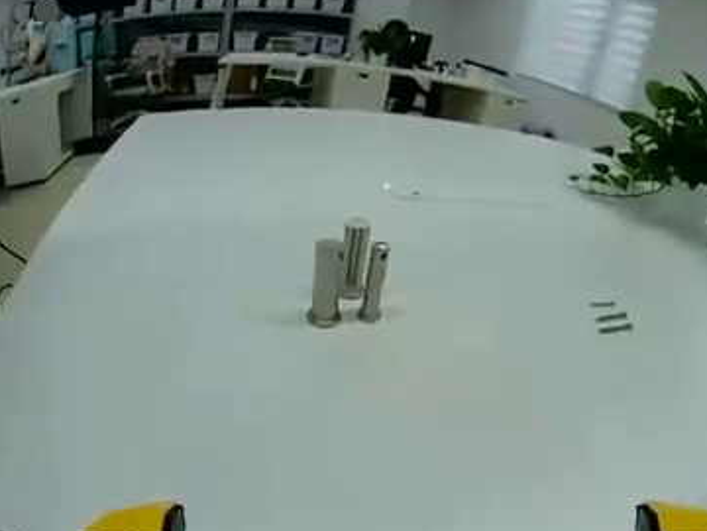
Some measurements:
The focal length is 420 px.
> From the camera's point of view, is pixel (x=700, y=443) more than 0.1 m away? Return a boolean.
True
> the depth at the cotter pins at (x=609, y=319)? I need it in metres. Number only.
0.37
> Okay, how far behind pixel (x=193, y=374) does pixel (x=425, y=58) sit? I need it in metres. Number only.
3.11
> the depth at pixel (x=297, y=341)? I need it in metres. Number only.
0.29
